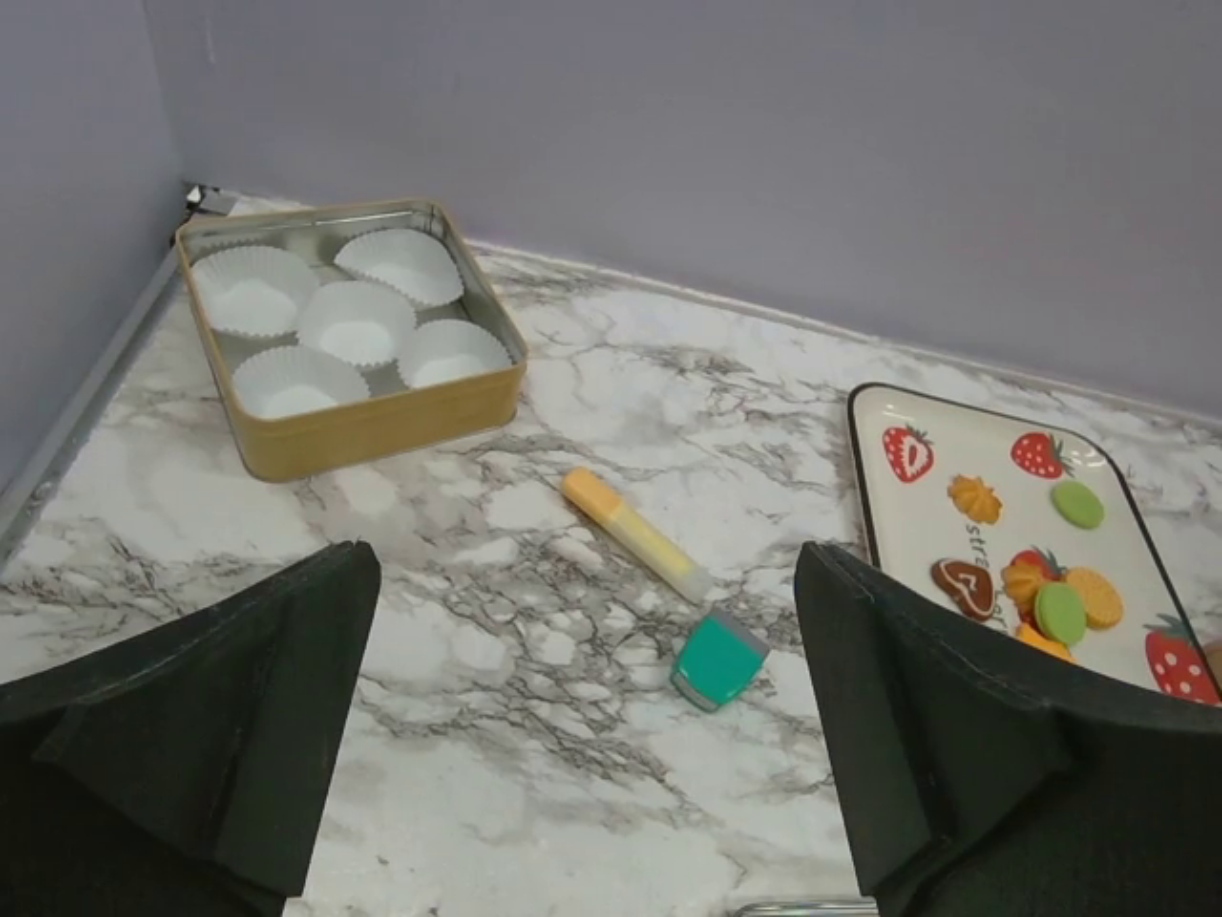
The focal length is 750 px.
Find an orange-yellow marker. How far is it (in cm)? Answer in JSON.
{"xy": [583, 486], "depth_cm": 49.0}
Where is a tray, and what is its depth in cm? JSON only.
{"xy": [308, 444], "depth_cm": 43.8}
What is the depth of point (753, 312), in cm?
68.0
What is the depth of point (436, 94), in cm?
55.4
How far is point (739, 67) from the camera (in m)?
0.530
